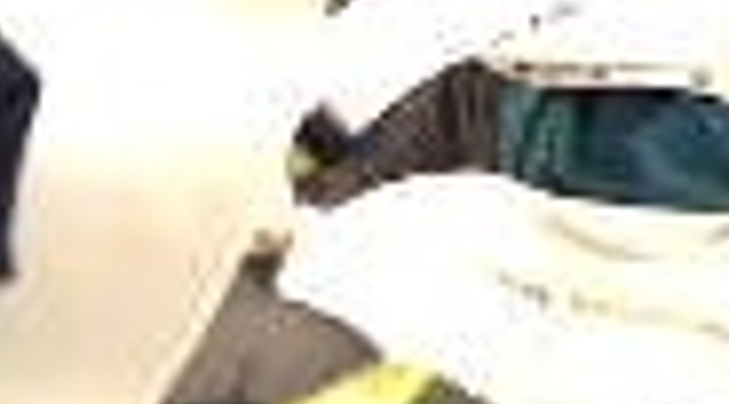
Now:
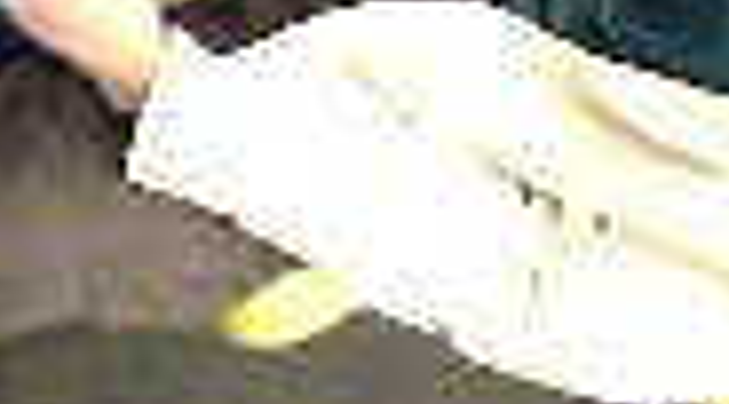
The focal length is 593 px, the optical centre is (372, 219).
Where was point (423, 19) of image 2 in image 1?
[446, 185]
